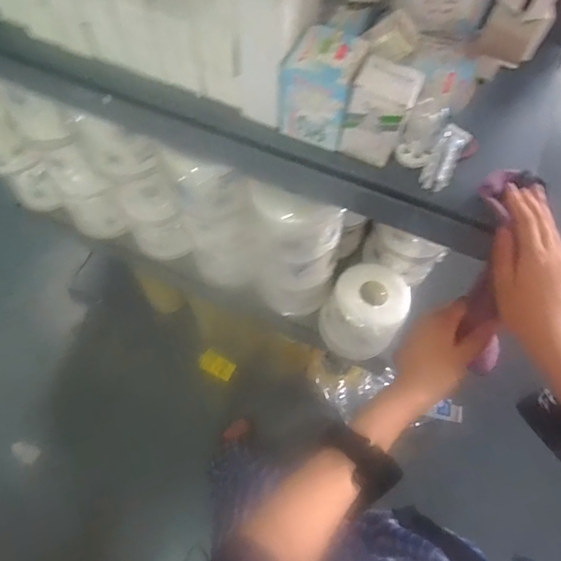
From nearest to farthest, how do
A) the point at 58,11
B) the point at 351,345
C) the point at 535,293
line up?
1. the point at 535,293
2. the point at 58,11
3. the point at 351,345

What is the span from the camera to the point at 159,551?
1429mm

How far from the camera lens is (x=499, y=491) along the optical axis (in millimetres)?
595

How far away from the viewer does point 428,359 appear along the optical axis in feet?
1.381

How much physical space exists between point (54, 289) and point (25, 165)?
3.686 feet

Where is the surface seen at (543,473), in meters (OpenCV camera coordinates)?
(0.330, 0.242, 0.571)

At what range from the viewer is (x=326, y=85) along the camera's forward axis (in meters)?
0.399

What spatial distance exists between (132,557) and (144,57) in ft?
4.847

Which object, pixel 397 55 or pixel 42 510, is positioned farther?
pixel 42 510

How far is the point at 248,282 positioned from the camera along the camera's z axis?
0.893 m

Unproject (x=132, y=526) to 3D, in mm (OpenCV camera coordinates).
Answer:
(-477, 796, 1472)

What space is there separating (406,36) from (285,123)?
5.32 inches

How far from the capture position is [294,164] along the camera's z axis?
19.30 inches

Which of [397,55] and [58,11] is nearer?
[397,55]

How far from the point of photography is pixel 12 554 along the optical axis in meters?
1.291

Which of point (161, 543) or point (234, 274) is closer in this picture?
point (234, 274)

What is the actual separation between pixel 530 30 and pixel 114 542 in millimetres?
1646

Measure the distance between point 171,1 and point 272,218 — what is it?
276 millimetres

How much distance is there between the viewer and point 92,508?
4.779 feet

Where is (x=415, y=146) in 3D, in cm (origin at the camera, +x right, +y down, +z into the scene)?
(13.4, -13.4, 45.2)

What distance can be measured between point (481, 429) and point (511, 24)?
1.604ft

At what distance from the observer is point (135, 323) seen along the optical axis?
59.61 inches

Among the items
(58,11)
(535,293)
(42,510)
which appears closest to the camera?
(535,293)
